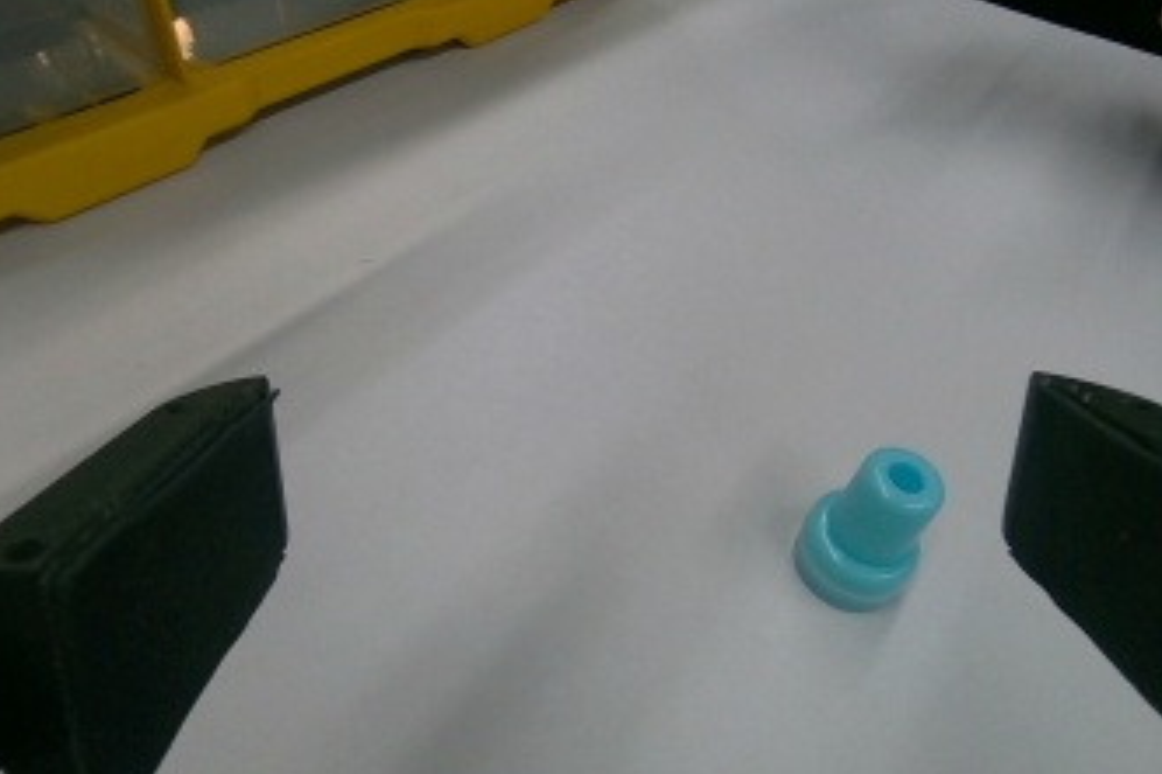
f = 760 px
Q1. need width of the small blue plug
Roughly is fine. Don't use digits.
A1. one inch

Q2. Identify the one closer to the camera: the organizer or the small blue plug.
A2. the small blue plug

